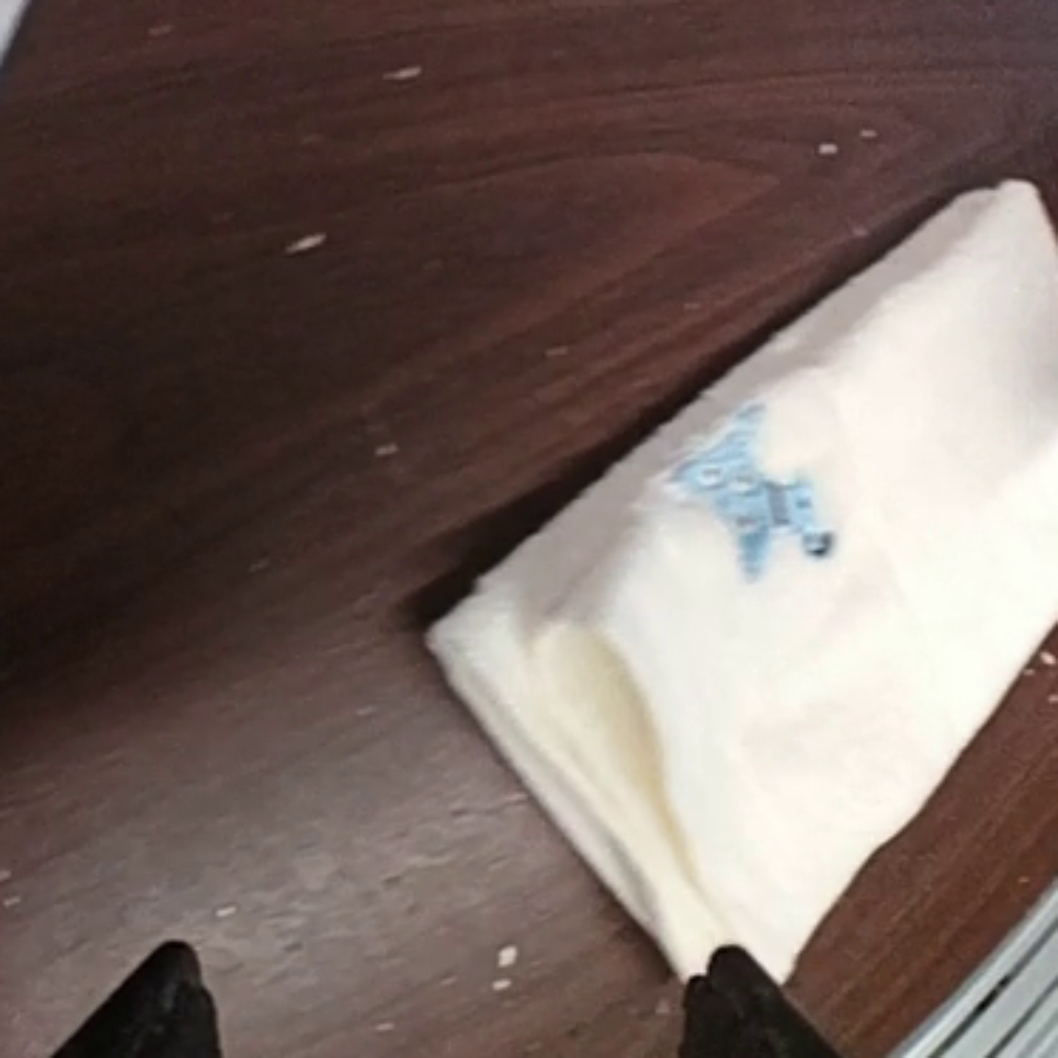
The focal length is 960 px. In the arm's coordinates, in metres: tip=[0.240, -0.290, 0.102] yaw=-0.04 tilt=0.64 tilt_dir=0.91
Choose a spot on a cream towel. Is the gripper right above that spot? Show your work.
Cream towel: pixel (736, 665)
Going straight down, the gripper lands at: (258, 807)
Error right in the picture ≈ 0.105 m
Error up in the picture ≈ 0.026 m
Picture right, in the arm's axes = (cos(yaw), sin(yaw)) = (cos(-0.04), sin(-0.04)) = (0.999, -0.040)
Picture up, in the arm's axes = (-sin(yaw), cos(yaw)) = (0.040, 0.999)
Move = error right × picture right + error up × picture up = 0.105 × (0.999, -0.040) + 0.026 × (0.040, 0.999) = (0.106, 0.022) m
Goal = tip + move = (0.240, -0.290) + (0.106, 0.022) = (0.346, -0.268) m
Distance to move = √(0.106² + 0.022²) = 0.108 m
Lined up (within 0.02 m)? 0.108 ≥ 0.02, so no
